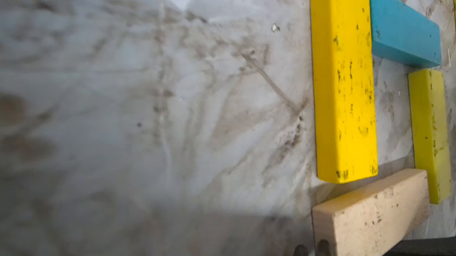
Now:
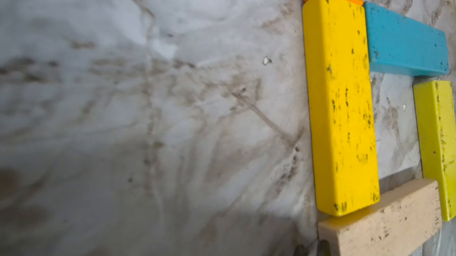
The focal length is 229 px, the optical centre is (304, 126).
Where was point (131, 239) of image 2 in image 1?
[137, 184]
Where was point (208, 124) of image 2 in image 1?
[218, 81]
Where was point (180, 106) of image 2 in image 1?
[191, 59]
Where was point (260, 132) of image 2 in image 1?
[267, 96]
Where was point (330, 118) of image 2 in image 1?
[335, 87]
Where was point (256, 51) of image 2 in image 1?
[266, 17]
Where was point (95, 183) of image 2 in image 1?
[103, 123]
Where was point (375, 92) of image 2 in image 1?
[374, 74]
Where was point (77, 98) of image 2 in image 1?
[89, 33]
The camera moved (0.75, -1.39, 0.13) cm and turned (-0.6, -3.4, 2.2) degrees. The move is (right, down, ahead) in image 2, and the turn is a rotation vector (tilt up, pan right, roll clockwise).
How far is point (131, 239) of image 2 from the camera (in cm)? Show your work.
In image 1: (137, 184)
Lens distortion: small, but non-square pixels can throw off triangulation
Estimated depth ≈ 6.6 cm
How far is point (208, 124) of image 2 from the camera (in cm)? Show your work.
In image 1: (218, 81)
Lens distortion: small
Corrected for the turn = (218, 81) rotated by (0.6, 3.4, -2.2) degrees = (231, 82)
Parallax in y = 82 − 124 = -42 px
Pixels from centre = 82 − 126 = -44 px
Depth = (focal length × move down − pixels from centre × move ahead) / parallax = (229 × (-1.39) − (-44) × 0.13) / (-42) = (-318.31 − (-5.72)) / (-42) = -312.59 / (-42) = 7.4 cm
